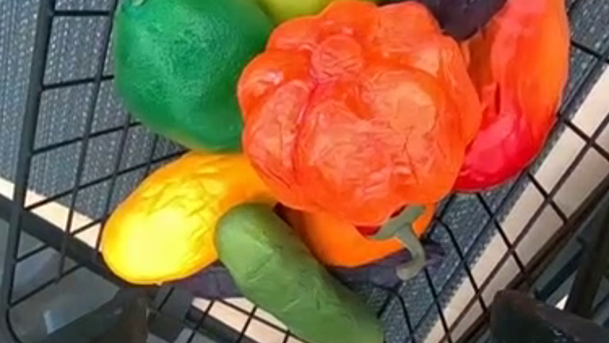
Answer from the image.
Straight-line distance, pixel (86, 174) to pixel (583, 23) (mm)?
301 mm
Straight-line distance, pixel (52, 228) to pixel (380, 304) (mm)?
238 mm
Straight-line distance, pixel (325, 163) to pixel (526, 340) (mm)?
83 mm
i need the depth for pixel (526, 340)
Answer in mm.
94 mm
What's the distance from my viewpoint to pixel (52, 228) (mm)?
369 mm
